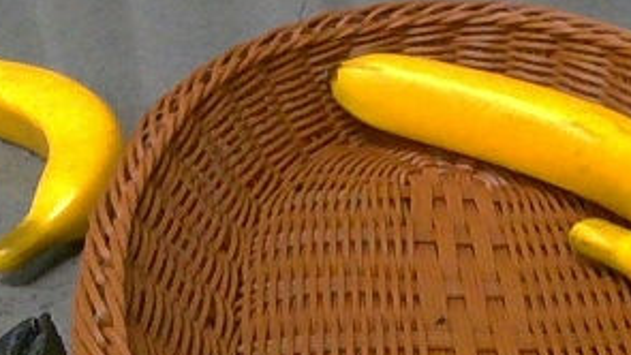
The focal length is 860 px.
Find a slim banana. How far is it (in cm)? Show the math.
Pixel: (540, 131)
Edge pixels: (515, 169), (548, 88)
Span in the image = √((548 − 515)² + (169 − 88)²) = 87 px
Physical span ≈ 3.9 cm
Distance from the camera = focal length × physical span ÷ span in the image = 860 × 3.9 ÷ 87 = 38.6 cm
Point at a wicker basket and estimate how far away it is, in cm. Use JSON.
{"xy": [341, 332], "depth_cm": 31.3}
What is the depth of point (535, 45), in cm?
41.6
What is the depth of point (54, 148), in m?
0.391
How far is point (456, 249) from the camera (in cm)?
35.4
